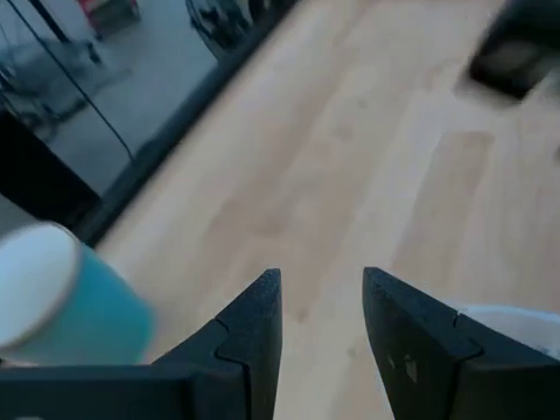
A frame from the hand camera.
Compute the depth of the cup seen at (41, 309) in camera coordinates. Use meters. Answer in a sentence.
The cup seen at (41, 309) is at a depth of 0.243 meters.
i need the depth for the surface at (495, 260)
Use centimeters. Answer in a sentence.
The depth of the surface at (495, 260) is 30.6 centimeters.
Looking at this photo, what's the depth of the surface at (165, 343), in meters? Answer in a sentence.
Measured from the camera, the surface at (165, 343) is 0.337 meters away.
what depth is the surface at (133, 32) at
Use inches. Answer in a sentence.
Seen from the camera, the surface at (133, 32) lies at a depth of 115.4 inches.
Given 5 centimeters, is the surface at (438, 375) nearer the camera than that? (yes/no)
No
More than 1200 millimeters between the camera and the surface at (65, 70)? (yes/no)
Yes
